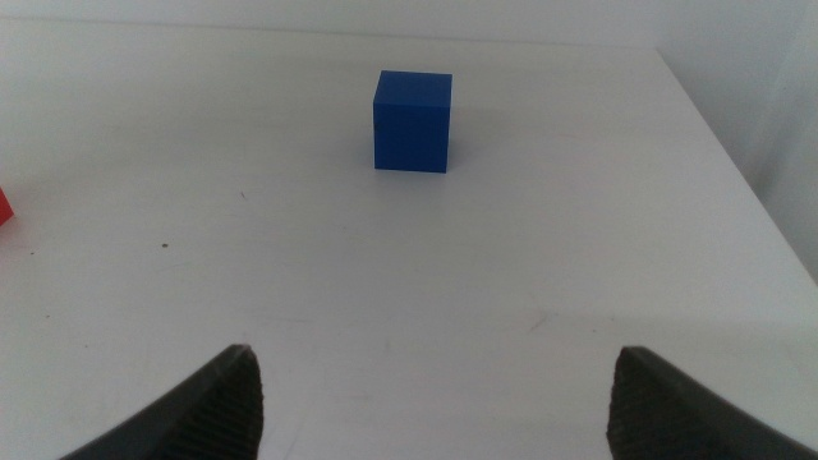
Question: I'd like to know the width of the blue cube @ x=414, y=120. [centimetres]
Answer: About 5.0 cm across.

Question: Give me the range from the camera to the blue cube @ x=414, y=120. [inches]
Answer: Depth: 15.1 in.

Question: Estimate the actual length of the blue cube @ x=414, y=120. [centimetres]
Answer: Estimated 7.4 cm.

